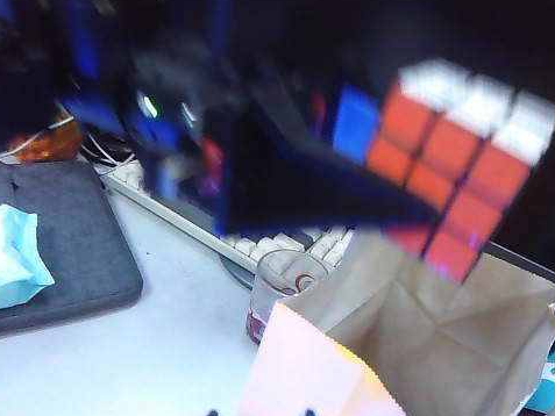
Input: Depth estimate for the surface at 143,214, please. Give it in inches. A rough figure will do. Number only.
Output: 29
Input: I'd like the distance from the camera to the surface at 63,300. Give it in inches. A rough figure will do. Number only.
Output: 22
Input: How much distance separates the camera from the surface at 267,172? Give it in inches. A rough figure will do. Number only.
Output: 9
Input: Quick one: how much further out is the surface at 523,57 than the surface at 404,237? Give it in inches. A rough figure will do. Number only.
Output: 9
